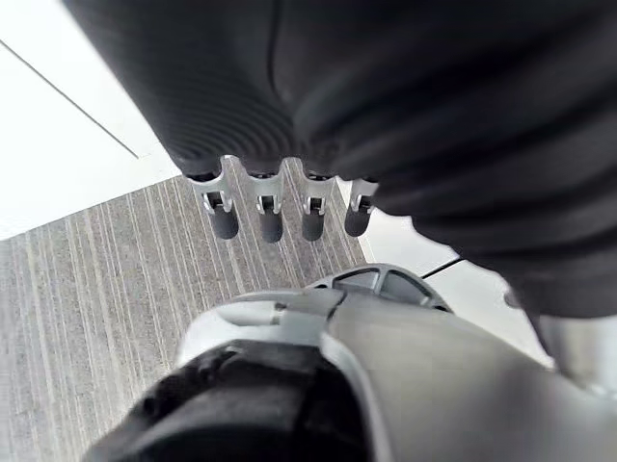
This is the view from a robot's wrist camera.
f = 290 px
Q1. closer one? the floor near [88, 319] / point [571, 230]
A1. point [571, 230]

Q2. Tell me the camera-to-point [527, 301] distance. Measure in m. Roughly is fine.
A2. about 0.08 m

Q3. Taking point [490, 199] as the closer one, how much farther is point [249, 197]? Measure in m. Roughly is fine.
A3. about 0.55 m

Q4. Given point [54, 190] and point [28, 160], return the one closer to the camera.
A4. point [28, 160]

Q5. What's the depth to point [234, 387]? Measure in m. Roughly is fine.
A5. about 0.09 m

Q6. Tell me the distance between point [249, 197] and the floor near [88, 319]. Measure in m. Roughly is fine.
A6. about 0.41 m

